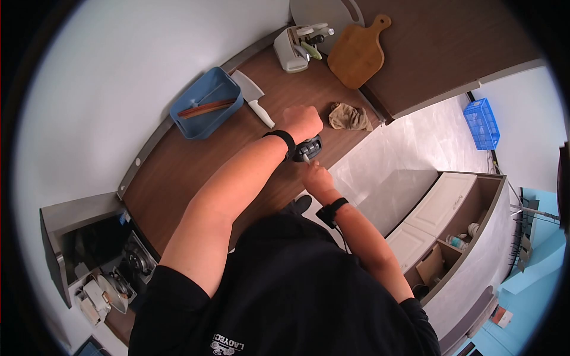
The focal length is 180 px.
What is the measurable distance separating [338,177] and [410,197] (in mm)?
753

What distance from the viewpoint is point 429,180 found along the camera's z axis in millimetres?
1464

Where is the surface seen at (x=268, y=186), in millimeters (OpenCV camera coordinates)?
(-77, -4, 591)

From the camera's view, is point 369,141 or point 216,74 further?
point 369,141

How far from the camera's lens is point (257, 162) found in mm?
297

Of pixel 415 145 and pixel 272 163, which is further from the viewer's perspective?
pixel 415 145

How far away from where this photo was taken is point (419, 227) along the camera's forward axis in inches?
44.52

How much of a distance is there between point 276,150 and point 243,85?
16.67 inches

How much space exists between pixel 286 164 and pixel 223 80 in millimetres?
412

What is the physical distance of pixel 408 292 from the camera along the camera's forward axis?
0.26 metres

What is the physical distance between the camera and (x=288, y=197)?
0.64 m

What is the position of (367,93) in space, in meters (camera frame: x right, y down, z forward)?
(0.289, -0.368, 0.598)

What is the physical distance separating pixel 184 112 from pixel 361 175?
4.326 ft

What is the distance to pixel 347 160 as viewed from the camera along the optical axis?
139.2cm

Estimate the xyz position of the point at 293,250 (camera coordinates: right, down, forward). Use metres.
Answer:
(0.002, 0.110, 0.310)

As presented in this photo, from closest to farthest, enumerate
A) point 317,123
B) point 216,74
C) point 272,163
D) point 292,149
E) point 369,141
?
point 272,163 → point 292,149 → point 317,123 → point 216,74 → point 369,141

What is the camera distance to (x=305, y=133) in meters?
0.38

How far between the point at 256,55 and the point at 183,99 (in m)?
0.33

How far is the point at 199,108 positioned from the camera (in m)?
0.56

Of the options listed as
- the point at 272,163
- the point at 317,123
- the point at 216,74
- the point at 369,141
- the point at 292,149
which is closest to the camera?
the point at 272,163

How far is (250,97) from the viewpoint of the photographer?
58.6 cm

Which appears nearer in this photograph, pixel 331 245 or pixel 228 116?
pixel 331 245

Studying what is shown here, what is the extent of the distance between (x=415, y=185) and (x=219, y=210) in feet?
5.71
